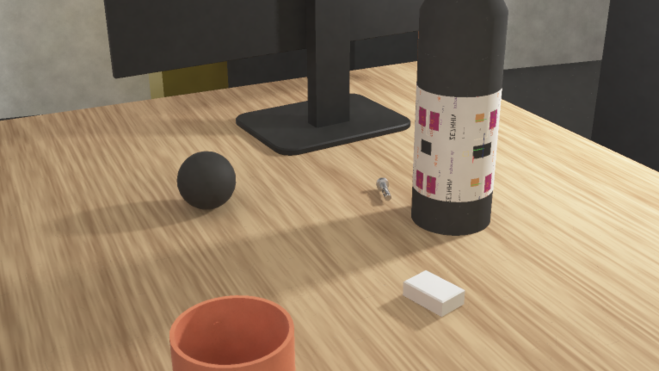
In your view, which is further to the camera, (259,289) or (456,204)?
(456,204)

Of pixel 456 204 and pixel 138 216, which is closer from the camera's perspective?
pixel 456 204

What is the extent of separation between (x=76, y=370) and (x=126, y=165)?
426 mm

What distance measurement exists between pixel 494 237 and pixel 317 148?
311 mm

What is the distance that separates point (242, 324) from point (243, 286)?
212mm

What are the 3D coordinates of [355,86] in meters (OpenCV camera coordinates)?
(0.044, -0.167, 1.325)

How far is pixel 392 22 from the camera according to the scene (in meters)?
1.151

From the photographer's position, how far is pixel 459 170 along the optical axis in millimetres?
811

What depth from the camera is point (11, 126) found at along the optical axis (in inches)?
45.66

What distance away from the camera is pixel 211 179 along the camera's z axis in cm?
86.5

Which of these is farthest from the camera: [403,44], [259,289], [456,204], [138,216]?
[403,44]

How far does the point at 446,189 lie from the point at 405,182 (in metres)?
0.150

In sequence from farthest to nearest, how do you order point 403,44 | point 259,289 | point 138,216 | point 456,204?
1. point 403,44
2. point 138,216
3. point 456,204
4. point 259,289

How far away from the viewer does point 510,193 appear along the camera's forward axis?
3.081 ft

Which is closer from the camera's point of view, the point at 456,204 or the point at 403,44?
the point at 456,204

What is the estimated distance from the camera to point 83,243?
0.833m

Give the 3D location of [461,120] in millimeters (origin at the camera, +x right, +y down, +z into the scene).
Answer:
(132, -66, 788)

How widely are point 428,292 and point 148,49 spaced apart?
1.600 ft

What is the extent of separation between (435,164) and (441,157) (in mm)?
12

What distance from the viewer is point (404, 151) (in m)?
1.062

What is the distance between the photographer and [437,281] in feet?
2.388

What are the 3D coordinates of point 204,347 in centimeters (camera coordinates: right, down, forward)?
(-8.6, 11.1, 54.0)

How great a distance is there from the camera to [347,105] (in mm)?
1129
